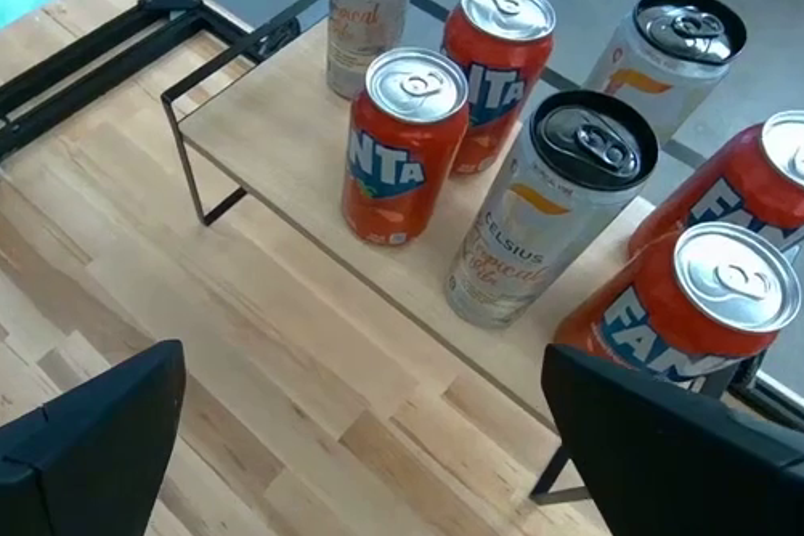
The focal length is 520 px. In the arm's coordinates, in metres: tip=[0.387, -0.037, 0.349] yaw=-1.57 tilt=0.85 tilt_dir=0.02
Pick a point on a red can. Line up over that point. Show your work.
Red can: pixel (711, 312)
Where the gripper would land: (346, 498)
Error right in the picture ≈ 0.153 m
Error up in the picture ≈ 0.055 m
Picture right, in the arm's axes = (cos(yaw), sin(yaw)) = (cos(-1.57), sin(-1.57)) = (0.001, -1.000)
Picture up, in the arm's axes = (-sin(yaw), cos(yaw)) = (1.000, 0.001)
Move = error right · picture right + error up · picture up = 0.153 · (0.001, -1.000) + 0.055 · (1.000, 0.001) = (0.055, -0.153) m
New position = tip + move = (0.387, -0.037) + (0.055, -0.153) = (0.442, -0.190) m
Length of the move = √(0.055² + (-0.153)²) = 0.163 m
Already lined up (within 0.02 m)? 0.163 ≥ 0.02, so no
